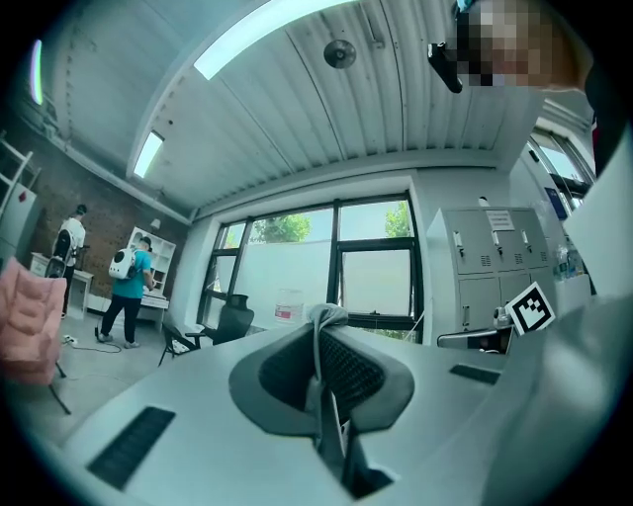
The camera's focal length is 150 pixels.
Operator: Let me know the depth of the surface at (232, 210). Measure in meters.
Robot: Roughly 3.014 meters.
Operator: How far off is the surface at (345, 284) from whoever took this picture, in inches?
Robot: It's about 78.1 inches away.
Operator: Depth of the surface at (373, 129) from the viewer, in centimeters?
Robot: I'd say 153.1 centimeters.
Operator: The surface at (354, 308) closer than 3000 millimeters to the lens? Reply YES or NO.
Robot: YES
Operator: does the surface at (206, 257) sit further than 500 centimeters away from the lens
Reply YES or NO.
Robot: NO
